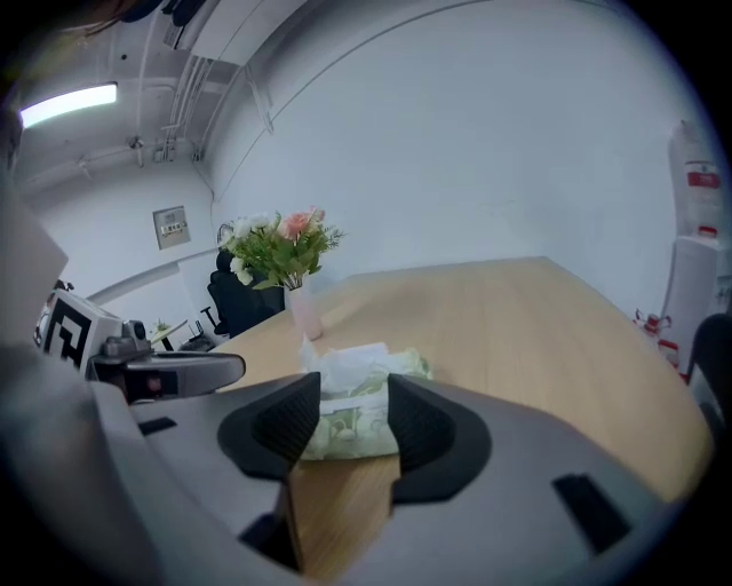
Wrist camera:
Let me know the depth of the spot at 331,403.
13cm
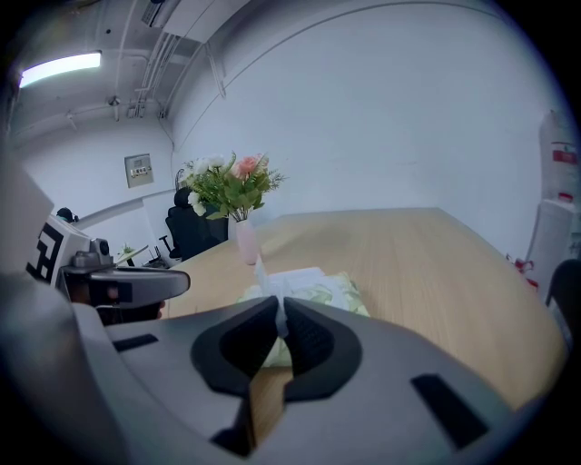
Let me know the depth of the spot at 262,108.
84cm
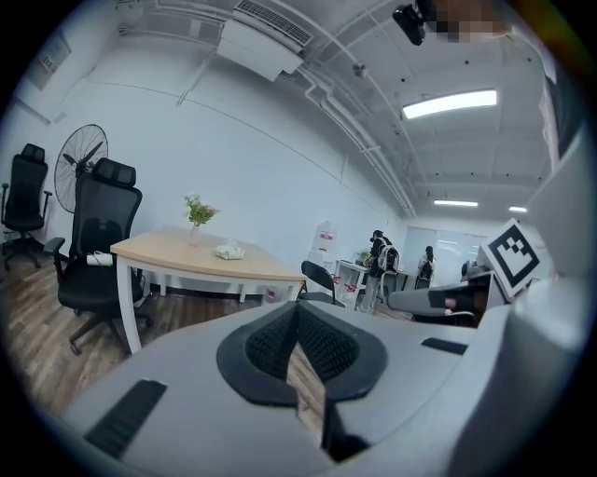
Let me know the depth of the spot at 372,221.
326cm
